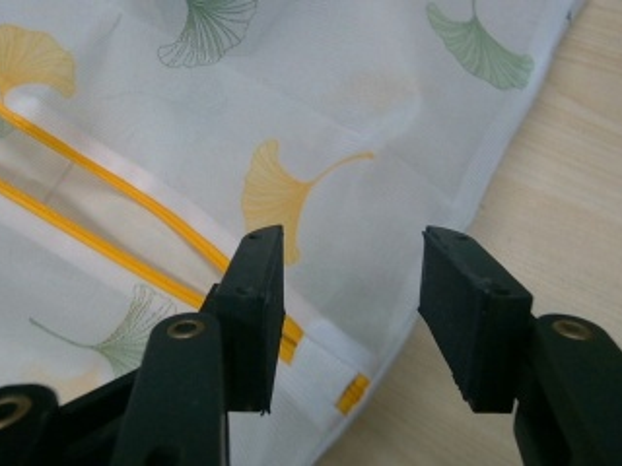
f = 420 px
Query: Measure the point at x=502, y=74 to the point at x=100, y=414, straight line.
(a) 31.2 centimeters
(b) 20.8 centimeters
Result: (b) 20.8 centimeters
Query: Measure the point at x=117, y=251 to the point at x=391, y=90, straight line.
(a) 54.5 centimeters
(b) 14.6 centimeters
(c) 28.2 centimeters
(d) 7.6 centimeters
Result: (b) 14.6 centimeters
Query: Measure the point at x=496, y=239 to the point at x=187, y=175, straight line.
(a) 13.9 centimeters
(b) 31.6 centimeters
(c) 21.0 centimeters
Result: (a) 13.9 centimeters
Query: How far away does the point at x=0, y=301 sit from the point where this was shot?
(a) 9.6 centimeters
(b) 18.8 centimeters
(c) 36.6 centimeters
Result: (b) 18.8 centimeters
